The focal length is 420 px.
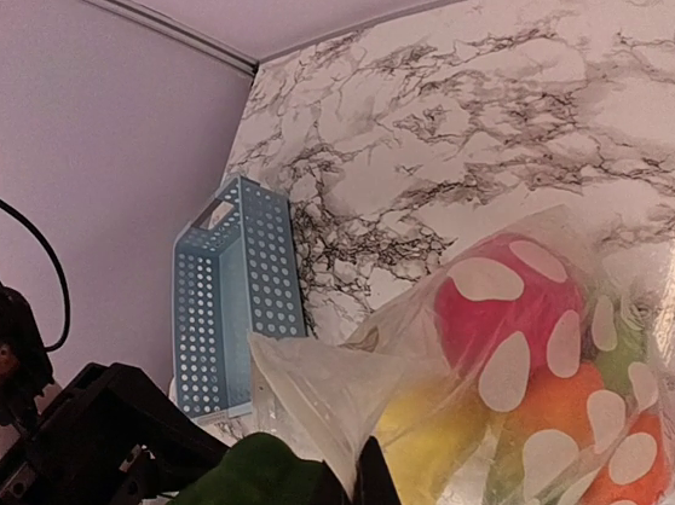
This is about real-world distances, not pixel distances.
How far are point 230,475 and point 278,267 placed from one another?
15.22 inches

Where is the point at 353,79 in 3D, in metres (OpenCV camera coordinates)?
(0.021, -0.228, 0.517)

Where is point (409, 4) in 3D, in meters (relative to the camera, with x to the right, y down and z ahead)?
(0.093, -0.320, 0.468)

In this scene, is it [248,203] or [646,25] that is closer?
[646,25]

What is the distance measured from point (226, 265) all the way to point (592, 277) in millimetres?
529

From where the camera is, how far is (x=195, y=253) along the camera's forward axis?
2.119ft

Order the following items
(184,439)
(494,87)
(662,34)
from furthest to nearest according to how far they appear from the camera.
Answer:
(494,87), (662,34), (184,439)

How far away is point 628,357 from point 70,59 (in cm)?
87.0

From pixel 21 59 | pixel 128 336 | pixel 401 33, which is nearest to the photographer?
pixel 401 33

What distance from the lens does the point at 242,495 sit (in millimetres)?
101

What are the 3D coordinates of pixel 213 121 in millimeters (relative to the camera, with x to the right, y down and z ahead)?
(-251, -265, 793)

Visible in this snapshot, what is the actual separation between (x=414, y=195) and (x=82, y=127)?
1.985 feet

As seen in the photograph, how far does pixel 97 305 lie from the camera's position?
0.698m

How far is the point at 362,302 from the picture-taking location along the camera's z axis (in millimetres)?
427

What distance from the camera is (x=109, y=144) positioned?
0.671 meters

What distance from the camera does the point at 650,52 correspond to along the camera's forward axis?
24.4 centimetres

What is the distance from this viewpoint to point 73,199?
2.113 ft

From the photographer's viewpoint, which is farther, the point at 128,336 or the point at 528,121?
the point at 128,336

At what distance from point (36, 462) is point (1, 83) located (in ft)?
2.333

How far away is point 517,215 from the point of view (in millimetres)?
319

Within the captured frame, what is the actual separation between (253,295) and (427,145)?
239mm

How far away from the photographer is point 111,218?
696 mm

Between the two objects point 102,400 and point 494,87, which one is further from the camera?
point 494,87
